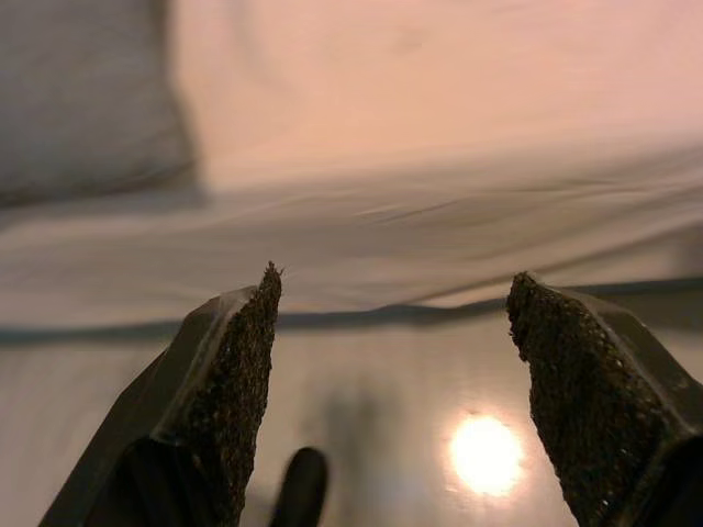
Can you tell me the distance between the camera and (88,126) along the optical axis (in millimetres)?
297

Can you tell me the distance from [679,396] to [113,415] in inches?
3.11

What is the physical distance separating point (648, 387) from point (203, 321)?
7.0 centimetres

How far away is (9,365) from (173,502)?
103.5 centimetres

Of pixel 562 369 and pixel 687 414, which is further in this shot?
pixel 562 369

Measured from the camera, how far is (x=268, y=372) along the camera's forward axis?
103 mm

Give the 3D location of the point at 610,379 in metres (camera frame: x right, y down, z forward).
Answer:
(0.040, 0.019, 0.068)

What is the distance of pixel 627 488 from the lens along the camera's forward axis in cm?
6.4

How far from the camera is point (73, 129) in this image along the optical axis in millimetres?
297

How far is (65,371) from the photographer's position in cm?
83.9

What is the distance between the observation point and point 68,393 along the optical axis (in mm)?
819

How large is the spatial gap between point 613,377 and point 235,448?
0.062m

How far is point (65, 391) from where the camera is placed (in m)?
0.821

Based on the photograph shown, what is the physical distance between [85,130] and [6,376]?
0.800 metres

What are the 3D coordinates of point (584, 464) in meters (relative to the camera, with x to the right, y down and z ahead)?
(0.038, 0.034, 0.073)

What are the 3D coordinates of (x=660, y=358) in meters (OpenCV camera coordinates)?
(0.046, 0.015, 0.066)

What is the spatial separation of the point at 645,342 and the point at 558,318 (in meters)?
0.017

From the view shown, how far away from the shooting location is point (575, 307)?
0.079 m

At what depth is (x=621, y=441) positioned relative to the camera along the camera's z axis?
0.215 ft

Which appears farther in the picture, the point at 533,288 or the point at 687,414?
the point at 533,288
